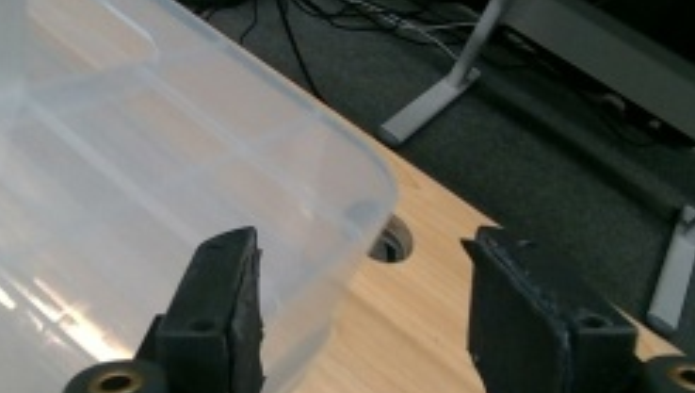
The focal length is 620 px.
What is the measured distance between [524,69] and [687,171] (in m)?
0.59

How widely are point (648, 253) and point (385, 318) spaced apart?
4.752 feet

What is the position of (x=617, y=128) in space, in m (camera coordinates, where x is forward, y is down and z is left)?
(1.984, -0.209, -0.843)

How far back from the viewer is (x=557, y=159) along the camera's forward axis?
177.4cm

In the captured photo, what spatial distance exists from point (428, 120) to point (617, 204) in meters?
0.57

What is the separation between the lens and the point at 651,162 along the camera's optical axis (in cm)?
191.5

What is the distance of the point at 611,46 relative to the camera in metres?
1.57

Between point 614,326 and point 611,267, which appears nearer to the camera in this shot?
point 614,326

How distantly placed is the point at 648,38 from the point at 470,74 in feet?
1.59

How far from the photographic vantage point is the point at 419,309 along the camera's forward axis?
1.337 feet

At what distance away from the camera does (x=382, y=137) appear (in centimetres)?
157.2

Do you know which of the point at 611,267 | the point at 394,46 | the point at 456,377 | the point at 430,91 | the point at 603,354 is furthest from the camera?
the point at 394,46

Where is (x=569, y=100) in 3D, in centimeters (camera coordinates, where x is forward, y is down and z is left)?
(200.4, -30.1, -70.0)

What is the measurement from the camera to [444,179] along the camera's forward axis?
1.57 meters

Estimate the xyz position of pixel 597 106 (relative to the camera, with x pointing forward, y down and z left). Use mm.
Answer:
(2031, -287, -799)

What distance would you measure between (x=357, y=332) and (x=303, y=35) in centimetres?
151.3

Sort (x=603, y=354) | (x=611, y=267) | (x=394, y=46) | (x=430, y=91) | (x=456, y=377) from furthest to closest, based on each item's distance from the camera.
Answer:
(x=394, y=46)
(x=430, y=91)
(x=611, y=267)
(x=456, y=377)
(x=603, y=354)

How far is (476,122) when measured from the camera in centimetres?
176.5

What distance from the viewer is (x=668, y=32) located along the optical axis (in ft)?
5.86

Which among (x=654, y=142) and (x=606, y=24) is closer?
(x=606, y=24)

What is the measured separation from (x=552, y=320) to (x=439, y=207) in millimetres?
409

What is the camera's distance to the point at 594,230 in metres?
1.62
